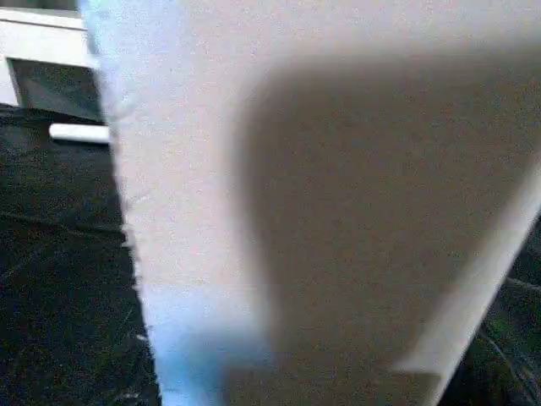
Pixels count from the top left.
Q1. Between pixel (75, 68) and pixel (60, 17), how far is it? Report lengths in m.
A1. 0.097 metres

Q2. Give the depth of pixel (106, 189) relative to the camera. Report lengths in m.
A2. 0.422 metres

Q3. Need to know if pixel (51, 392) is further from the camera than pixel (527, 254).
A3. no

